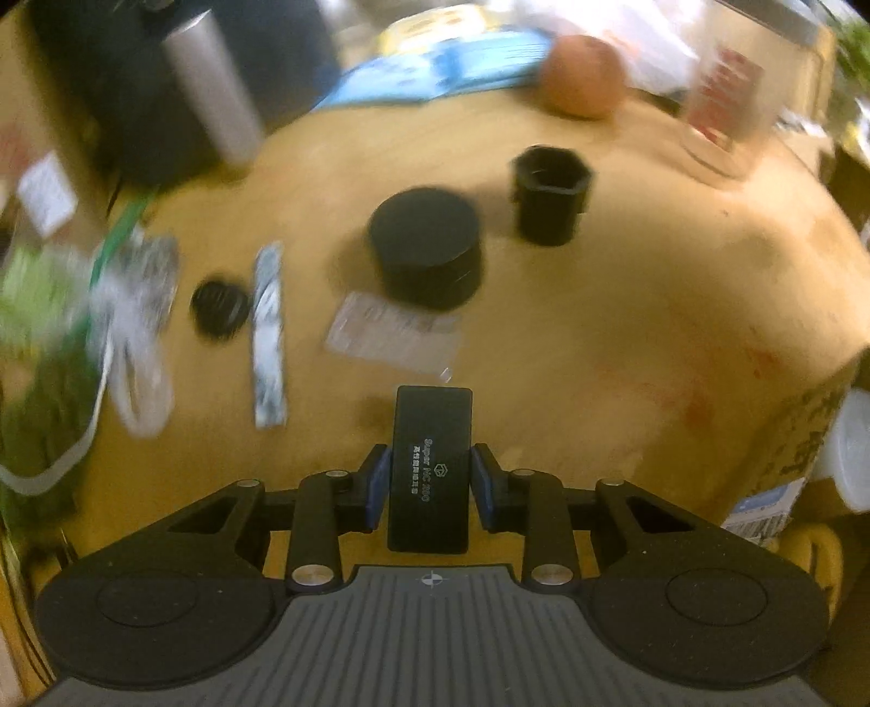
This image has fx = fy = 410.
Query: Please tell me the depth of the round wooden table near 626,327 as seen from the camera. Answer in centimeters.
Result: 20.0 cm.
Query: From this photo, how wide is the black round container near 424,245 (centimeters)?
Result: 5.1 cm.
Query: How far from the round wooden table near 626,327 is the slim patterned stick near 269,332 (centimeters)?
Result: 19.6 cm.
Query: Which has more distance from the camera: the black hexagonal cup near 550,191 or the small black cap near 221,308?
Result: The small black cap.
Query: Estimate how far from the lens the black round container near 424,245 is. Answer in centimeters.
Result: 18.5 cm.
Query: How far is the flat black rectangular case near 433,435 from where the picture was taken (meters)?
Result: 0.152 m.
